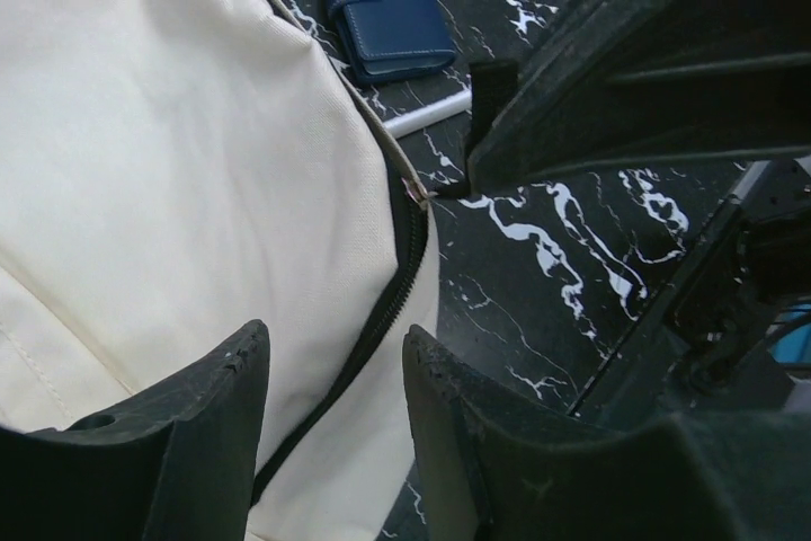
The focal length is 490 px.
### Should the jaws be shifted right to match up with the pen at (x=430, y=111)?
Yes.

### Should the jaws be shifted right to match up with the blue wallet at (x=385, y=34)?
Yes.

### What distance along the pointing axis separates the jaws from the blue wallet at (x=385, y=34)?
Approximately 23.6 cm.

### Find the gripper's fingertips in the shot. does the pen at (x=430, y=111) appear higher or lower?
In the shot, the pen at (x=430, y=111) appears higher than the gripper's fingertips.

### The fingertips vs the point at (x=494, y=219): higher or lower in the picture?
In the picture, the fingertips appear lower than the point at (x=494, y=219).

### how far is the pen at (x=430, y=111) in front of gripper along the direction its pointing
21.2 cm in the pointing direction.

